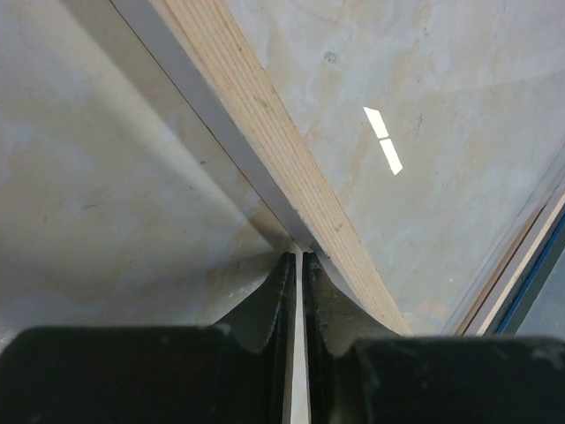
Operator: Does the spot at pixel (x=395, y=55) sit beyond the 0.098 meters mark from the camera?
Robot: Yes.
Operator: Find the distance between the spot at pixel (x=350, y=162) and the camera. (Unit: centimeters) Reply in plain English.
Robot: From the lens, the spot at pixel (x=350, y=162) is about 15.9 centimeters away.
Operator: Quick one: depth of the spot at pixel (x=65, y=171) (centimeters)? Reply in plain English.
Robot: The distance from the camera to the spot at pixel (x=65, y=171) is 9.5 centimeters.
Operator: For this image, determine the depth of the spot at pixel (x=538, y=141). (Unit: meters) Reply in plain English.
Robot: Along the camera's viewing axis, the spot at pixel (x=538, y=141) is 0.288 meters out.
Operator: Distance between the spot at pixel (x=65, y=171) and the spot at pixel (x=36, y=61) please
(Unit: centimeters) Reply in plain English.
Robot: distance from the spot at pixel (x=65, y=171) to the spot at pixel (x=36, y=61) is roughly 2.5 centimeters
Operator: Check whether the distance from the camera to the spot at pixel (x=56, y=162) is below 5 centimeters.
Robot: No.
